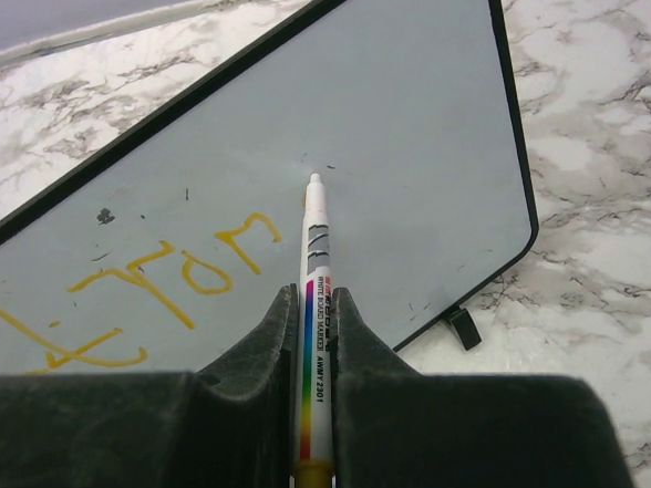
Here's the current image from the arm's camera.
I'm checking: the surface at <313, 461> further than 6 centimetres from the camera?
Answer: Yes.
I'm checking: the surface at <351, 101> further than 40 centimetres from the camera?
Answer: No.
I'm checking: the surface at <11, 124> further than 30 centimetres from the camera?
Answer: Yes.
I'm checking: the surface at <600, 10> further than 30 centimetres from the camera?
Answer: Yes.
